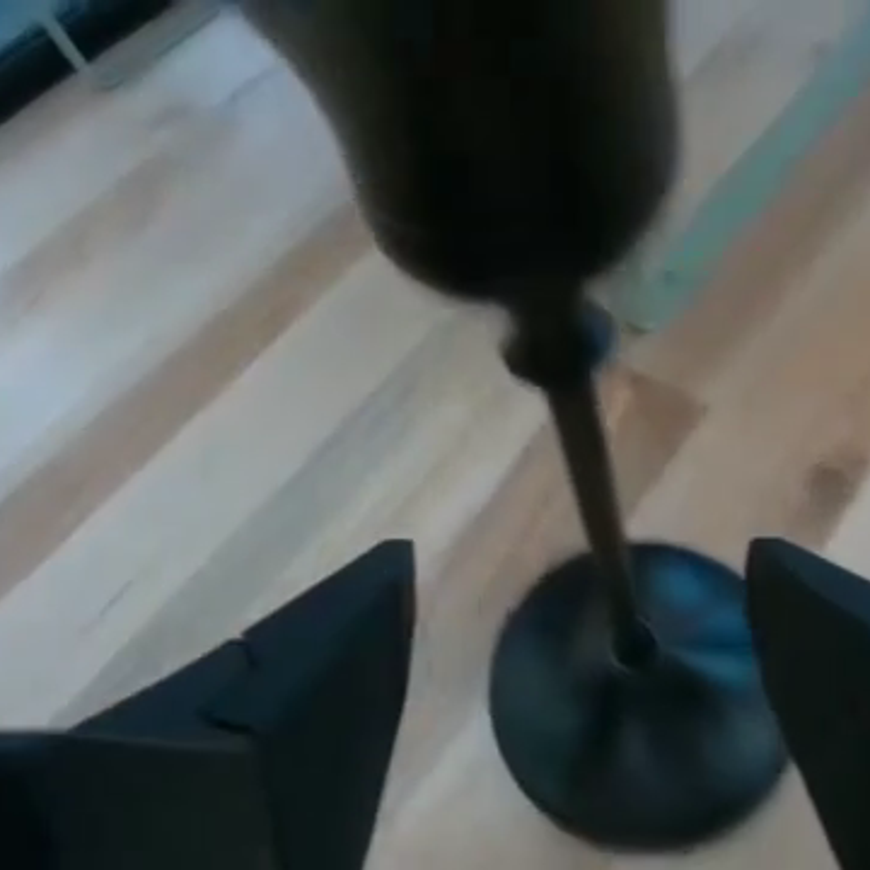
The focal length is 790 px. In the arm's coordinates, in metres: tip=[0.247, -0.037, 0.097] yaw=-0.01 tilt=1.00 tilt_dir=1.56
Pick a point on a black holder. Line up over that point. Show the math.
Black holder: at (636, 728)
Going straight down, the gripper lands at: (564, 762)
Error right in the picture ≈ 0.017 m
Error up in the picture ≈ 0.007 m
Picture right, in the arm's axes = (cos(yaw), sin(yaw)) = (cos(-0.01), sin(-0.01)) = (1.000, -0.010)
Picture up, in the arm's axes = (-sin(yaw), cos(yaw)) = (0.010, 1.000)
Move = error right * picture right + error up * picture up = 0.017 * (1.000, -0.010) + 0.007 * (0.010, 1.000) = (0.017, 0.007) m
New position = tip + move = (0.247, -0.037) + (0.017, 0.007) = (0.264, -0.030) m
Length of the move = sqrt(0.017^2 + 0.007^2) = 0.018 m
Lined up before moving (within 0.02 m)? 0.018 < 0.02, so yes
